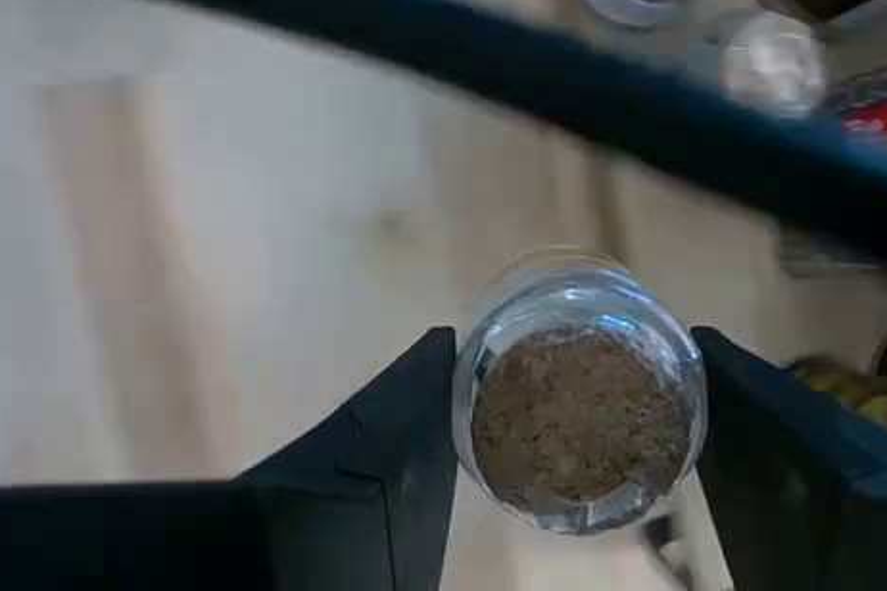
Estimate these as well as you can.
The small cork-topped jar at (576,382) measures four centimetres across.
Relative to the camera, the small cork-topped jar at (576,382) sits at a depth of nine centimetres.
